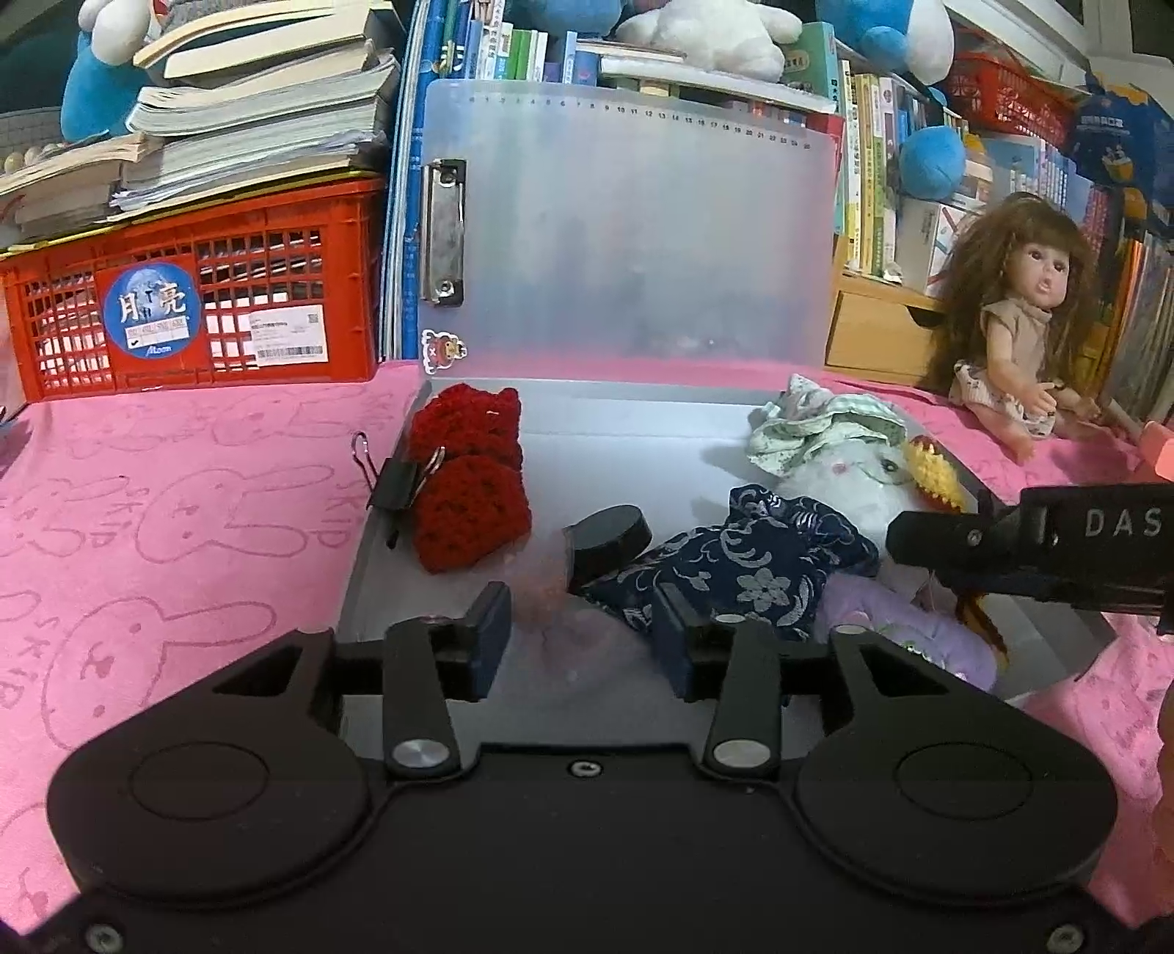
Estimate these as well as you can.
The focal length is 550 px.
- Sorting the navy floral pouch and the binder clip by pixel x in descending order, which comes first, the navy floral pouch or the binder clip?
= the navy floral pouch
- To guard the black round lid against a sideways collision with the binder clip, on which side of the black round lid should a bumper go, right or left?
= left
